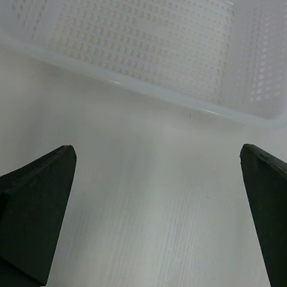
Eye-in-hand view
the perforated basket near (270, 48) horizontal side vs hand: right
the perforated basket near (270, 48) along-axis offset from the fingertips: 24 cm
